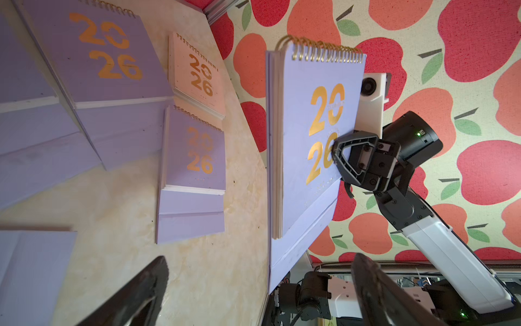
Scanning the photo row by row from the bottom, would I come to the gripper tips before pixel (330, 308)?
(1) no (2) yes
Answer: 1
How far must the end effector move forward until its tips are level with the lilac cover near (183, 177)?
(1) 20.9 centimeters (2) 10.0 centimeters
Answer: 1
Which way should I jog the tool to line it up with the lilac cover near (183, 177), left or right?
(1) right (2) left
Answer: 2
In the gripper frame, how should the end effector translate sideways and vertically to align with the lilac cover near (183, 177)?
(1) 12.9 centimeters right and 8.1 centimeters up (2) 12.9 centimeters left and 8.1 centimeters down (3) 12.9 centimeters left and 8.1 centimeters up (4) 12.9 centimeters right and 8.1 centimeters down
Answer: 2
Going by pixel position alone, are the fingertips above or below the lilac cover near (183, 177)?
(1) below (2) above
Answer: 1
